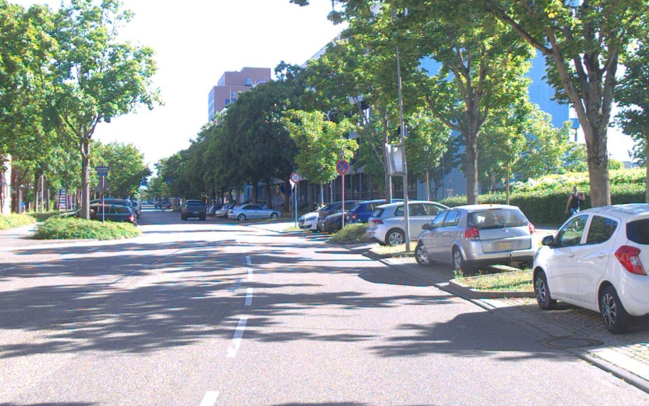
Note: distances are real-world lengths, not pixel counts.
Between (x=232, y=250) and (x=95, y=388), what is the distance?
1891cm

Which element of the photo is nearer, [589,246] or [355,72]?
[589,246]

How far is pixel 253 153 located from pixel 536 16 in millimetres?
52801

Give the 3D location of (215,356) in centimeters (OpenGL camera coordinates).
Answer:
(-112, -150, -841)

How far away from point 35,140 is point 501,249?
127 feet

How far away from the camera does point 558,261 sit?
1168cm

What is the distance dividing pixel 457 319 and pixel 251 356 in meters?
4.05

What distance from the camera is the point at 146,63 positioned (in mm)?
39197

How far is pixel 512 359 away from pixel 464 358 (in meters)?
0.49

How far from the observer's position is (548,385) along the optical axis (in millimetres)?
7066

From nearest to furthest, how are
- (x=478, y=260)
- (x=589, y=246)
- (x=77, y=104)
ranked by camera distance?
(x=589, y=246)
(x=478, y=260)
(x=77, y=104)

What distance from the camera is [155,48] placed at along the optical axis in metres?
39.1

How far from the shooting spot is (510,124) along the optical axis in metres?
33.0

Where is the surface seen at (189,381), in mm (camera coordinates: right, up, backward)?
(-1186, -1494, -7179)

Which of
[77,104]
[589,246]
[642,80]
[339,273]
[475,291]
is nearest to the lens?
[589,246]

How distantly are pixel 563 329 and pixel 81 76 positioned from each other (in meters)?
32.7

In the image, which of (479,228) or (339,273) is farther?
(339,273)

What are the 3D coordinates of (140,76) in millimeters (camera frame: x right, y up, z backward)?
(-8315, 5453, -37098)

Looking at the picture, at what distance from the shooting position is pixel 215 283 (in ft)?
53.6

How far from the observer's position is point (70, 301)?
13732 millimetres

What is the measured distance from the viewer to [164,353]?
8676 millimetres

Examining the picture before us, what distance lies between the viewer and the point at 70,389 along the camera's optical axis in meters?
7.13

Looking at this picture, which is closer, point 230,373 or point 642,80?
point 230,373
